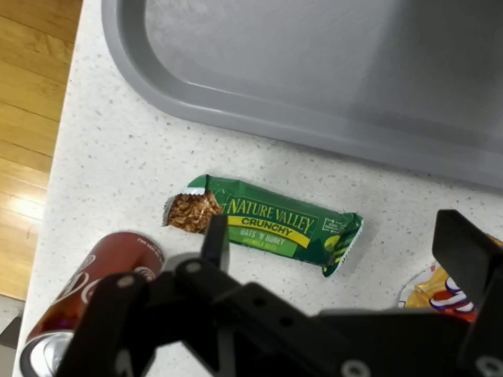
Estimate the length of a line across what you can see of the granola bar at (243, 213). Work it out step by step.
Physical span ≈ 12.9 cm
Opposite edges: (179, 193), (350, 247)
Span in the image = √((350 − 179)² + (247 − 193)²) = 179 px
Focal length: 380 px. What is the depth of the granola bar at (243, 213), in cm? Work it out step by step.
Depth = focal length × physical span / span in the image = 380 × 12.9 / 179 = 27.4 cm
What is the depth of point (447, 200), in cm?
28.3
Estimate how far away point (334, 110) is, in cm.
25.4
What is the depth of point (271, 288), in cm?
31.2
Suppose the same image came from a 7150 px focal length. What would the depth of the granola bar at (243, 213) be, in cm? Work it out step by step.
Depth = focal length × physical span / span in the image = 7150 × 12.9 / 179 = 515.3 cm
